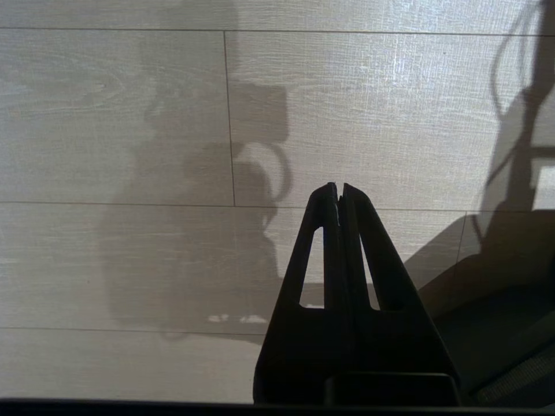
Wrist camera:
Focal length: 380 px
Question: Quick one: depth of point (193, 269)? (Unit: cm) Answer in JSON.
Answer: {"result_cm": 50.6}

Question: Does point (522, 357) lie farther from the camera than point (243, 112)? Answer in JSON.
Answer: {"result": false}

Question: How far do you reckon point (460, 153) is from point (76, 205)? (Unit: cm) Answer in JSON.
Answer: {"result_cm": 46.8}

